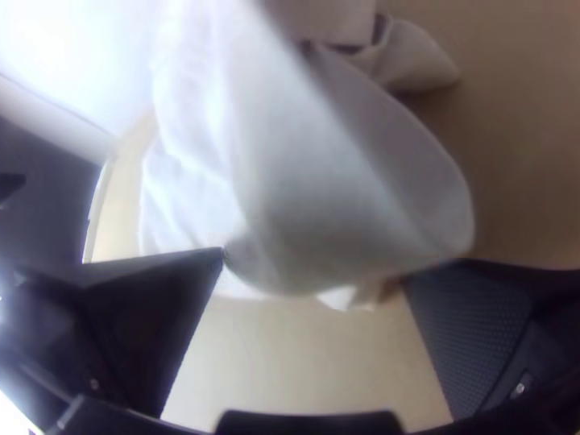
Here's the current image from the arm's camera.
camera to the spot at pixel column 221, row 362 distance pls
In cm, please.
18.0cm or so.

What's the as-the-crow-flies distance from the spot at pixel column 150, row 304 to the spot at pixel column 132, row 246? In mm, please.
About 340mm, straight-line.

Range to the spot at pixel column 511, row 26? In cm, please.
9.5cm from the camera.

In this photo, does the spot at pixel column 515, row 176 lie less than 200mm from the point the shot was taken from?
yep

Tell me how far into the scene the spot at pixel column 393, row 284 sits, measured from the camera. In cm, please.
Close to 11.6cm.

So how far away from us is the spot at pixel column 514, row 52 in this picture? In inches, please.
3.7in or so.

